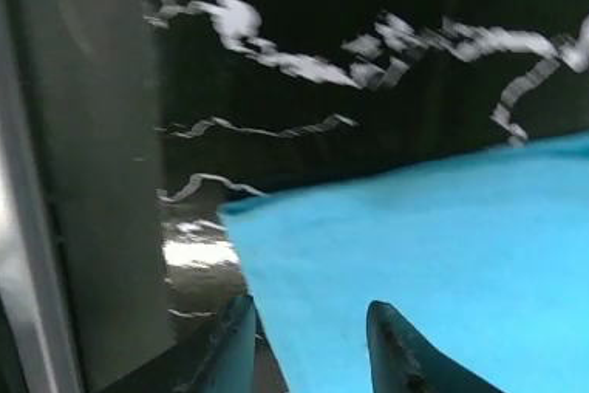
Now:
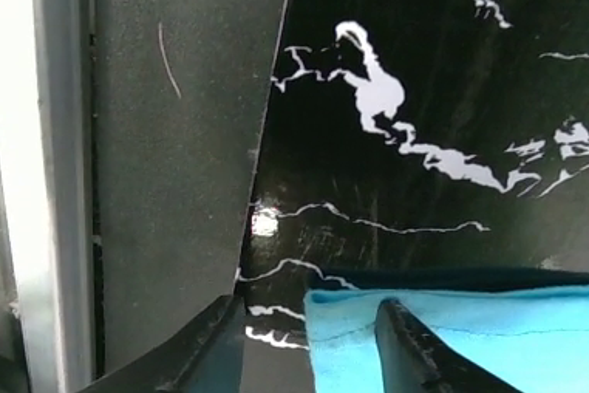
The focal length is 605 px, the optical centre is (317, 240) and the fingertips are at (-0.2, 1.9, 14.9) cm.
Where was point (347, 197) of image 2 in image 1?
[233, 111]
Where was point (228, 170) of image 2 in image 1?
[136, 106]
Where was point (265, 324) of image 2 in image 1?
[194, 239]
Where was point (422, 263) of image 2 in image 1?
[310, 161]
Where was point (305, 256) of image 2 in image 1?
[212, 169]
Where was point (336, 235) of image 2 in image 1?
[233, 147]
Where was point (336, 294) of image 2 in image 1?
[246, 204]
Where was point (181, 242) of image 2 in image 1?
[117, 185]
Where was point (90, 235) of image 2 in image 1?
[43, 196]
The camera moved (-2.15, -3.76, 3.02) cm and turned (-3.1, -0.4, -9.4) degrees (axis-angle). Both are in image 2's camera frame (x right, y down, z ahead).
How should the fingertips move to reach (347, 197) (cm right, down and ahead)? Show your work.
Match in image 1: (233, 111)
Lens distortion: small
With the camera's turn undone = (233, 111) rotated by (3.1, 0.4, 9.4) degrees = (261, 65)
Parallax in y = 65 - 197 = -132 px
Pixels from centre = 65 - 240 = -175 px
Depth = (focal length * move down - pixels from centre * move ahead) / parallax = (605 * (-3.76) - (-175) * 3.02) / (-132) = (-2274.8 - (-528.5)) / (-132) = -1746.3 / (-132) = 13.2 cm
Right of the camera = (x - centre x) * depth / focal length = (347 - 317) * 13.2 / 605 = 0.7 cm
Down from the camera = (y - centre y) * depth / focal length = (197 - 240) * 13.2 / 605 = -0.9 cm
Offset = (right, down, depth) - fingertips = (0.7, -0.9, 13.2) - (-0.2, 1.9, 14.9) = (0.9, -2.8, -1.7) cm
Between the fingers? no
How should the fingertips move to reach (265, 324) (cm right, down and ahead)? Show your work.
Match in image 1: (194, 239)
Lens distortion: small
With the camera's turn undone = (194, 239) rotated by (3.1, 0.4, 9.4) degrees = (203, 187)
Parallax in y = 187 - 324 = -137 px
Pixels from centre = 187 - 240 = -53 px
Depth = (focal length * move down - pixels from centre * move ahead) / parallax = (605 * (-3.76) - (-53) * 3.02) / (-137) = (-2274.8 - (-160.06)) / (-137) = -2114.74 / (-137) = 15.4 cm
Right of the camera = (x - centre x) * depth / focal length = (265 - 317) * 15.4 / 605 = -1.3 cm
Down from the camera = (y - centre y) * depth / focal length = (324 - 240) * 15.4 / 605 = 2.1 cm
Offset = (right, down, depth) - fingertips = (-1.3, 2.1, 15.4) - (-0.2, 1.9, 14.9) = (-1.1, 0.2, 0.5) cm
Between the fingers? yes
